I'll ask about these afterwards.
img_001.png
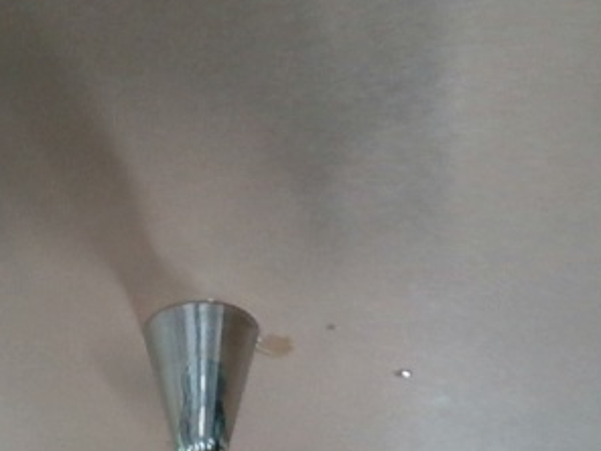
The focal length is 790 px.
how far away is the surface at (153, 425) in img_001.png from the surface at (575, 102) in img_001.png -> about 21.1 centimeters
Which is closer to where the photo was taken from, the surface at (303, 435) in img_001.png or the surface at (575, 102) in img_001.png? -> the surface at (575, 102) in img_001.png
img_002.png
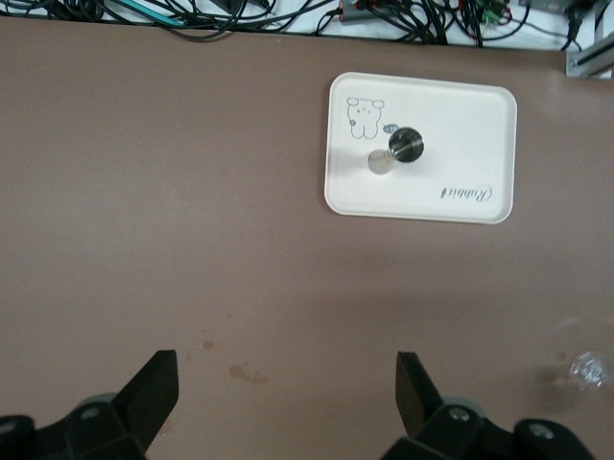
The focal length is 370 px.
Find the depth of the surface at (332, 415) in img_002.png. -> about 58.3 centimeters
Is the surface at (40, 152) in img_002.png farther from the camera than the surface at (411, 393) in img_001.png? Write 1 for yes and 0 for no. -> 1
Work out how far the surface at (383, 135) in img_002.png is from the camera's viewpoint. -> about 58.7 centimeters
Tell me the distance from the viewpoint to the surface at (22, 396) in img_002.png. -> about 54.0 centimeters
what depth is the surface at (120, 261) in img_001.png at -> about 23.8 centimeters
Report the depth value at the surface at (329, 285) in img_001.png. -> about 25.6 centimeters
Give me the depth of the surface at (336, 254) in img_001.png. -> about 24.4 centimeters
